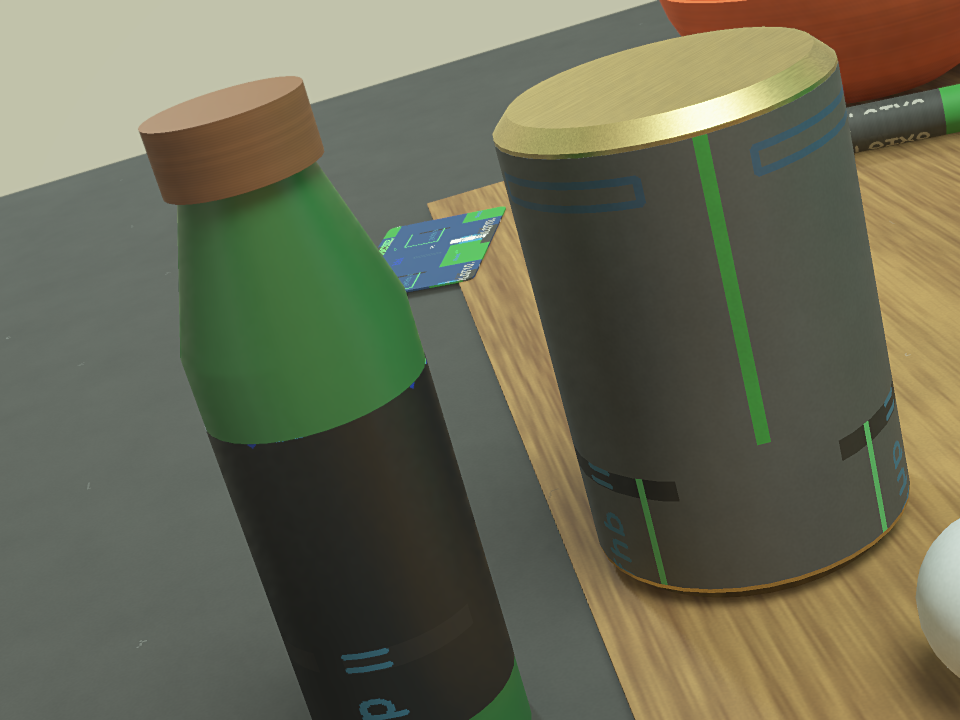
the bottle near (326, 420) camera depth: 10.3 inches.
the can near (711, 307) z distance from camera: 11.6 inches.
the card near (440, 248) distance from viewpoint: 24.1 inches.
